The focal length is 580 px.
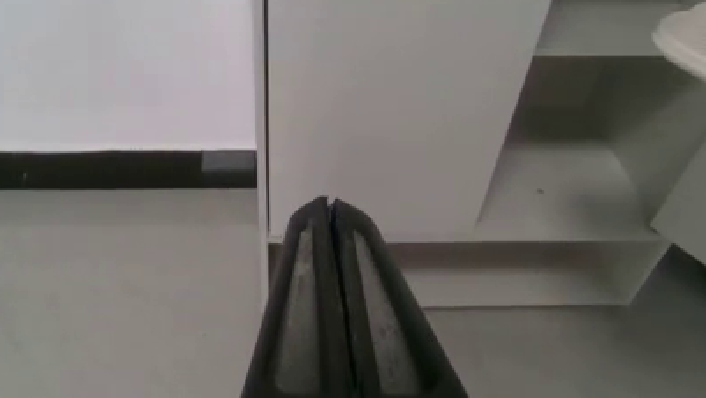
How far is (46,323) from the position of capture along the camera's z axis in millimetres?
613

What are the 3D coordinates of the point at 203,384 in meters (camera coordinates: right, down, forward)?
(-0.162, 0.199, 0.585)

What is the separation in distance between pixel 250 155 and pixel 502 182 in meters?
0.332

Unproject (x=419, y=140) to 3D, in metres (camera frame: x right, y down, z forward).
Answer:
(0.057, -0.052, 0.533)

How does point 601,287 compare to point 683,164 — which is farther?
point 601,287

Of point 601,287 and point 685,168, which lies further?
point 601,287

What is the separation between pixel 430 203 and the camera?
1.927 feet

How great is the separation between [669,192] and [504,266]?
204mm

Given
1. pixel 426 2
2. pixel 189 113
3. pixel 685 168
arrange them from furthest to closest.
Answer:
pixel 189 113 > pixel 685 168 > pixel 426 2

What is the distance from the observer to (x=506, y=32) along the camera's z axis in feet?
1.576

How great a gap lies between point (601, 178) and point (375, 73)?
0.354m

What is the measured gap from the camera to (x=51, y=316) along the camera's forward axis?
62.0 centimetres

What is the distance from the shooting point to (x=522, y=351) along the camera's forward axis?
678 mm

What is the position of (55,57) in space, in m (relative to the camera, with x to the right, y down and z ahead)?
(-0.363, -0.174, 0.667)

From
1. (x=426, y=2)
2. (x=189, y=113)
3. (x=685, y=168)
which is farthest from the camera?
(x=189, y=113)

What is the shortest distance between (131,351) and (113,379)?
38mm

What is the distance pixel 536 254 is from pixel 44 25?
666mm

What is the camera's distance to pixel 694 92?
1.968 ft

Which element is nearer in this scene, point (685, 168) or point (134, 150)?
point (685, 168)

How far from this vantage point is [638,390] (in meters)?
0.661

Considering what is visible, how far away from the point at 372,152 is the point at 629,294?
0.410 m

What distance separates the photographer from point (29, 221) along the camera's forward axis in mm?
718

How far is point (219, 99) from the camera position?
0.737 meters
